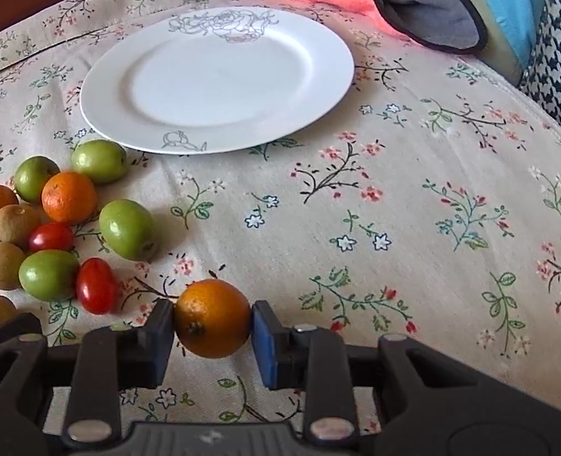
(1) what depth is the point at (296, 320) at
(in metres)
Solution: 0.185 metres
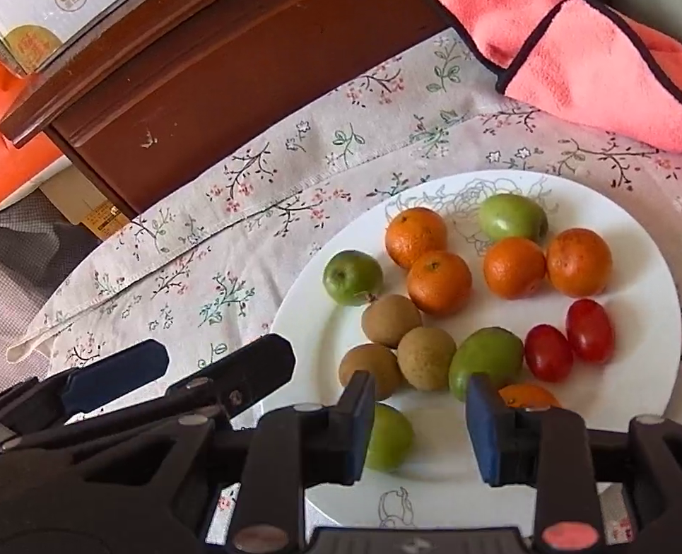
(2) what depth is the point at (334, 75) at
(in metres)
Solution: 0.375 metres
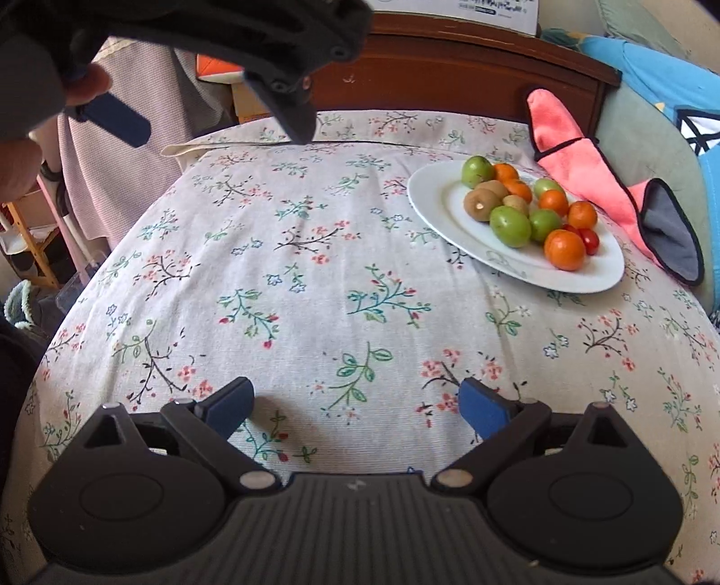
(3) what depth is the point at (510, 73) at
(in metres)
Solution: 0.339 metres
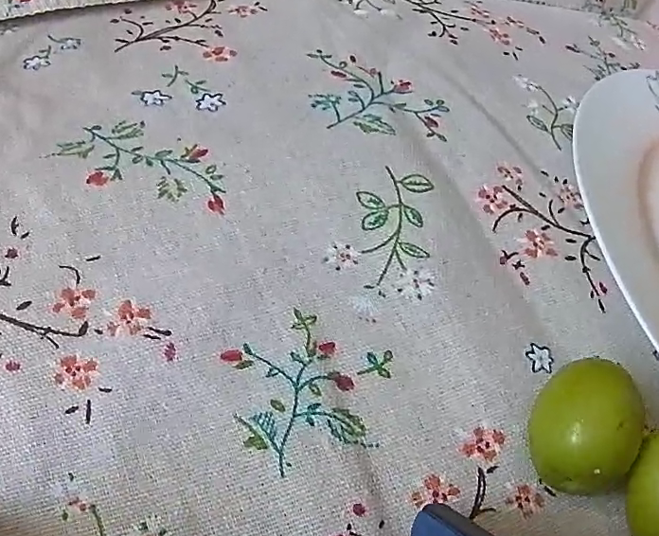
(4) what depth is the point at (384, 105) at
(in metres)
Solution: 0.238 metres
